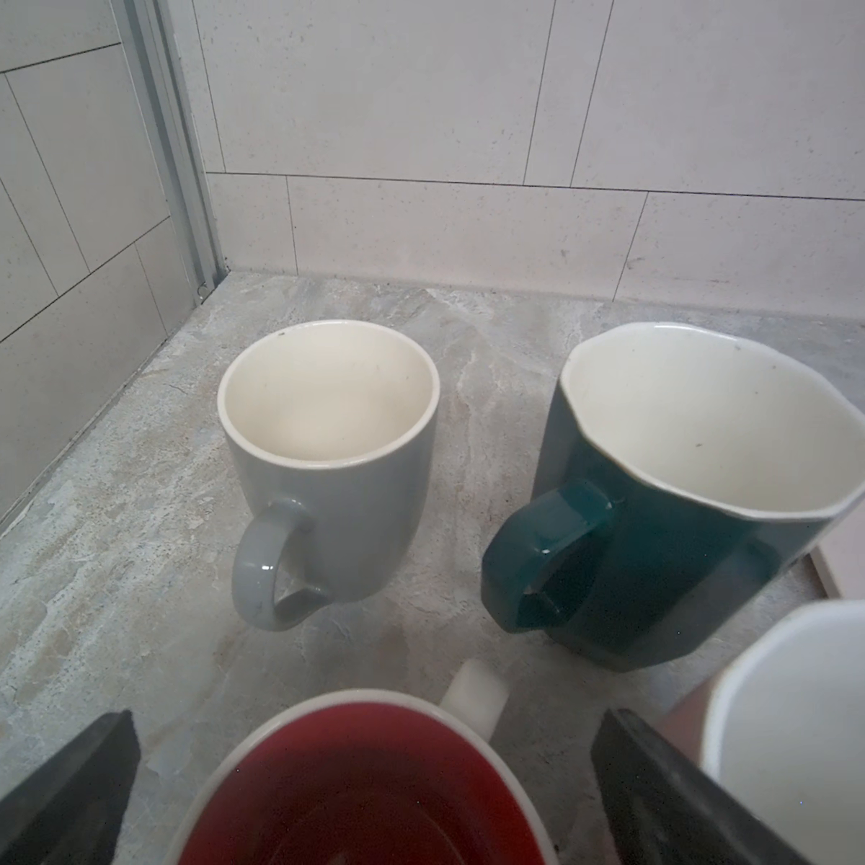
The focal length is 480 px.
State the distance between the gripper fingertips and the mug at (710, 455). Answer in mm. Estimated at 164 millimetres.
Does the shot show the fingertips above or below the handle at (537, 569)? The fingertips appear below the handle at (537, 569) in the shot.
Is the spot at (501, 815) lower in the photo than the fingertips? Yes.
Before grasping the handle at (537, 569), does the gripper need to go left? No.
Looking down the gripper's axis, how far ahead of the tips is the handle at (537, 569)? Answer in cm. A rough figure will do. 4 centimetres.
